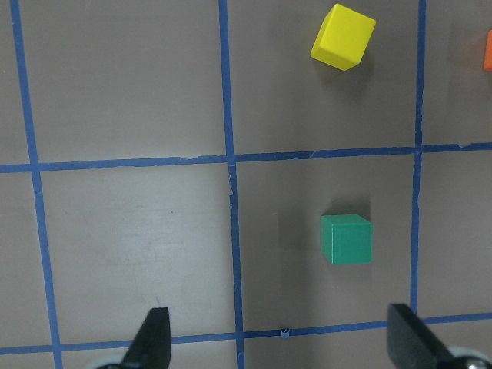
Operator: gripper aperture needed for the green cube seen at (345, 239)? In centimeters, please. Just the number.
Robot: 6.3
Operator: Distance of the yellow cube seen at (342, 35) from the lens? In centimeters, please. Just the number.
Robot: 38.5
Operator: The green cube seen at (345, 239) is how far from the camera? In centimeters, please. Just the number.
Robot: 41.6
